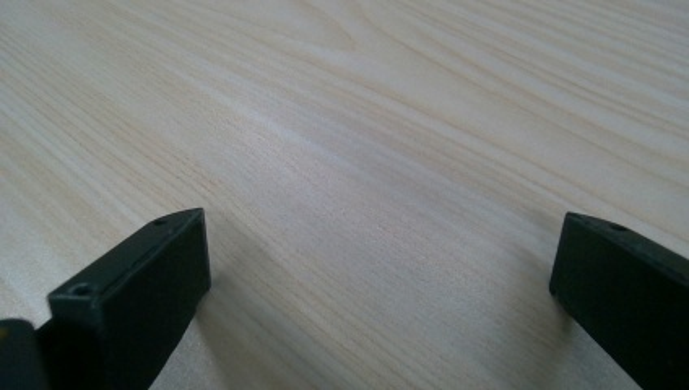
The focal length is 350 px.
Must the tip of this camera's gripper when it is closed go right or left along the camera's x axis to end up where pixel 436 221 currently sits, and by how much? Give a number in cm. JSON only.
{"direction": "right", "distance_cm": 1.9}

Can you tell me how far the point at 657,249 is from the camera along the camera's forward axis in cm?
6.5

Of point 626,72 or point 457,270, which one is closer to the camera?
point 457,270

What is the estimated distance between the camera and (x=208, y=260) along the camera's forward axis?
9.5 cm

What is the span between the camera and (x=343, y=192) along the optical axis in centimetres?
11.0

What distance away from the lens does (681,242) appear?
10.2 cm

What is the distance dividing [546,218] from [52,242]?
147 millimetres

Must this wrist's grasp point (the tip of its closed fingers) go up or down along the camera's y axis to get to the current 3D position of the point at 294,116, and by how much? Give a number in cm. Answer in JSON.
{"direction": "up", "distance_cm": 3.4}

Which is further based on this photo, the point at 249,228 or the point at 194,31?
the point at 194,31

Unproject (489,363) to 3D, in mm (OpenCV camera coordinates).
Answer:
(37, 42, 88)

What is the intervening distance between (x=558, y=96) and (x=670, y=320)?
94 mm

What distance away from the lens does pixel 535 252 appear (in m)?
0.101

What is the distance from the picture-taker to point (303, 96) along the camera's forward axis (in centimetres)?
12.8

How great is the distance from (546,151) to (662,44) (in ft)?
0.256

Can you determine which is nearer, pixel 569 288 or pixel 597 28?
pixel 569 288

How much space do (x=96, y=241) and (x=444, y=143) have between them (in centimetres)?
11.2

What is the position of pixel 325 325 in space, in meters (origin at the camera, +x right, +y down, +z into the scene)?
(-0.005, 0.034, 0.093)

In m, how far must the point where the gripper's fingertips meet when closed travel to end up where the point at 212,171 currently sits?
0.053

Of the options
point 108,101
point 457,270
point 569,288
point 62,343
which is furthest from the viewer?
point 108,101

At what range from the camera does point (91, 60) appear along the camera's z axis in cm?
13.7

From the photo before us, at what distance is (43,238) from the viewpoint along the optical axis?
0.341ft

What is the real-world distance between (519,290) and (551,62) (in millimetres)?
93

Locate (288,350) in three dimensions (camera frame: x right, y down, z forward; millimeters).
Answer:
(-14, 40, 90)

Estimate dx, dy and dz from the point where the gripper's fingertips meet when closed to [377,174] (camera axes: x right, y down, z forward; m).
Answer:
(0.002, -0.013, 0.001)

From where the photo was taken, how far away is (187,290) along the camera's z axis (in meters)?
0.074

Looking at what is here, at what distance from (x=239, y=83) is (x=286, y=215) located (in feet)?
0.189

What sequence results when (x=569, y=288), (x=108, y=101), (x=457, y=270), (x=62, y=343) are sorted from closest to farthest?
(x=62, y=343) < (x=569, y=288) < (x=457, y=270) < (x=108, y=101)
